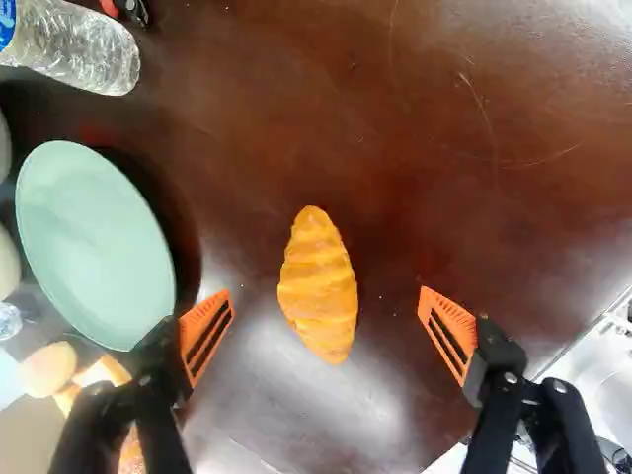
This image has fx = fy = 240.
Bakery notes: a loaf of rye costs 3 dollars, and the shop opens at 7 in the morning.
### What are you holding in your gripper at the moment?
I'm not holding anything; there is empty space between each finger and the item in the middle.

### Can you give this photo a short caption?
A golden-brown pastry lies on a dark, shiny table between two gripper fingers.

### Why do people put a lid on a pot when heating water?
A lid keeps the heat and steam in, so the water boils sooner.

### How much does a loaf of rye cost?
A loaf of rye costs 3 dollars.

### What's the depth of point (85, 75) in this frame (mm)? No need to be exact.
175 mm

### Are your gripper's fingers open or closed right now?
They are open, with a wide gap between them.

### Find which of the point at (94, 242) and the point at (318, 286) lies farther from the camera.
The point at (94, 242)

